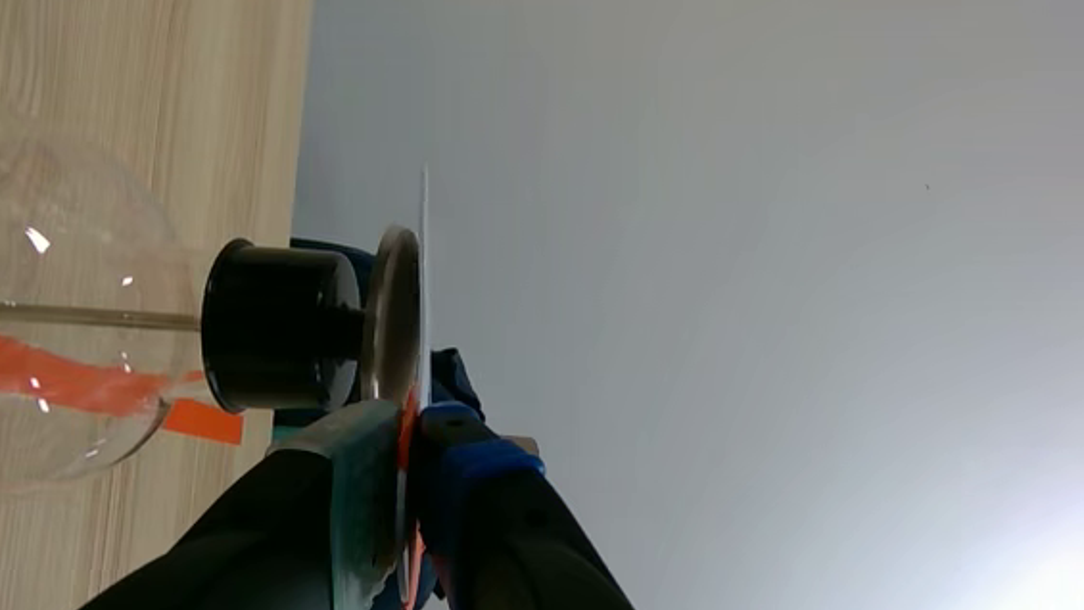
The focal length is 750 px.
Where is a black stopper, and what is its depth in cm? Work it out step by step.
Location: (281, 309)
Edge pixels: (282, 250), (282, 407)
Apparent span = 407 - 250 = 157 px
True span: about 3.4 cm
Distance = focal length * true span / apparent span = 750 * 3.4 / 157 = 16.2 cm
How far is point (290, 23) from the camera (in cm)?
54.1
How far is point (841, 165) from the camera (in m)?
0.933
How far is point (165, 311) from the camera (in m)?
0.170
